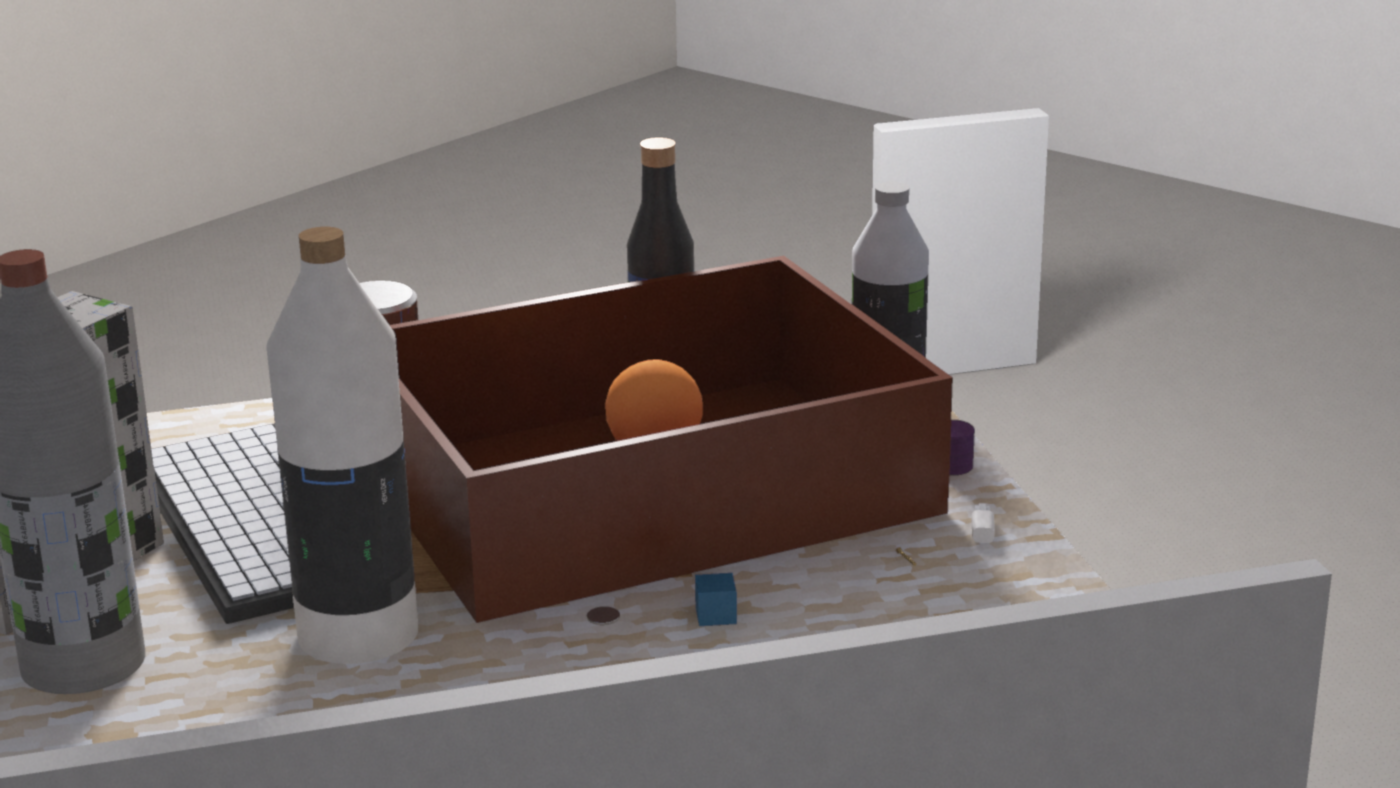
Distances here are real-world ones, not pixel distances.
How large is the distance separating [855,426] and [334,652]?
0.432 meters

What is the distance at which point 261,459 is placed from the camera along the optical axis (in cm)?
182.5

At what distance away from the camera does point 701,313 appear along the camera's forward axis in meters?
1.931

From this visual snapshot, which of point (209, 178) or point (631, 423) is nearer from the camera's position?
point (631, 423)

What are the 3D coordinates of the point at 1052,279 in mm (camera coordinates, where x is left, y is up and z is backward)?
(-754, 245, -4658)

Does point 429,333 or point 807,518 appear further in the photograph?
point 429,333

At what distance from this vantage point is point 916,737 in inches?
51.34

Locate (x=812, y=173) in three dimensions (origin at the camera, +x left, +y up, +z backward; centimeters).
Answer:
(-27.5, 54.0, -532.6)

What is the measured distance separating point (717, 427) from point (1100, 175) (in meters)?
3.812

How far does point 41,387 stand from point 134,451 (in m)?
0.249

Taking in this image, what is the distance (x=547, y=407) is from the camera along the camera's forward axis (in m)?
1.902

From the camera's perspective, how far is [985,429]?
3.984 meters

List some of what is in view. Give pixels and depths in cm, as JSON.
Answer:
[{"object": "bottle", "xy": [61, 495], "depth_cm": 146.7}, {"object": "plug", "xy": [983, 524], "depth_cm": 170.6}]

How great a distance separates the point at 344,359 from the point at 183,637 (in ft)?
0.912

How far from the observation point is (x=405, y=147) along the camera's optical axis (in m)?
5.494

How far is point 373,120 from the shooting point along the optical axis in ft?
17.679

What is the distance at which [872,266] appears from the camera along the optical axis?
1896mm
